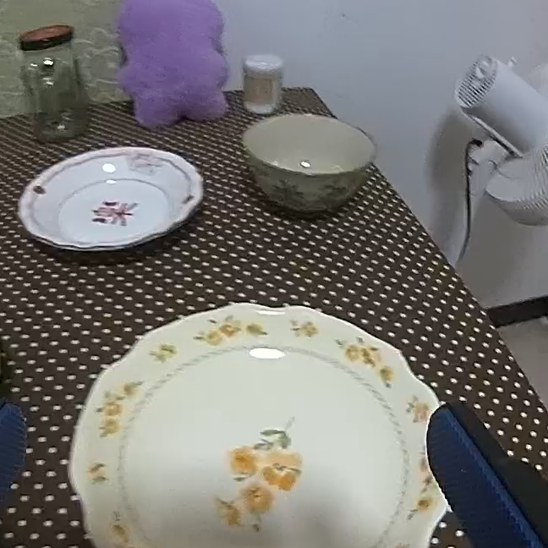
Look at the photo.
<question>Is the white plate near (118, 197) too big across to fit between gripper fingers set to 400 millimetres?
[A] No
[B] Yes</question>
<answer>A</answer>
<question>Measured from the camera, is the white plate near (118, 197) farther or closer than the pale plate near (250, 472)?
[A] farther
[B] closer</question>
<answer>A</answer>
<question>Left or right: which way does the white plate near (118, 197) travel to reach the pale plate near (250, 472) in this shot?
[A] left
[B] right</question>
<answer>B</answer>
<question>To land on the white plate near (118, 197), should the pale plate near (250, 472) move up or down on screen?
[A] down
[B] up</question>
<answer>B</answer>
